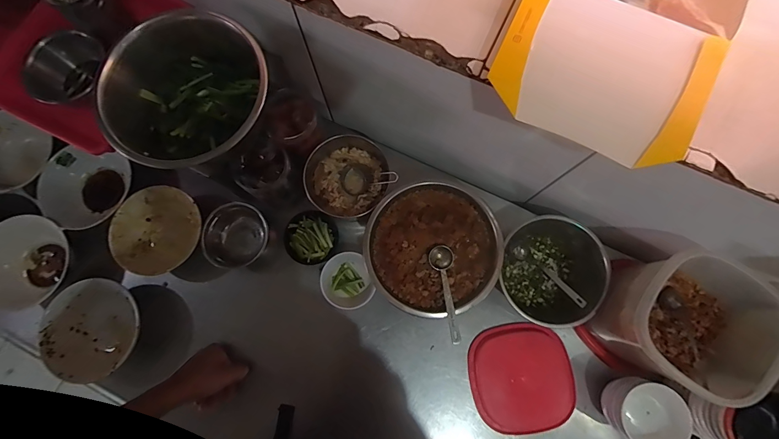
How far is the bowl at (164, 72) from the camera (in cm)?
48.7
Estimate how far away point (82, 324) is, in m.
0.58
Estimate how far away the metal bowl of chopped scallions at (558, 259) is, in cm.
59.8
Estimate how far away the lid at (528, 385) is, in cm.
60.4
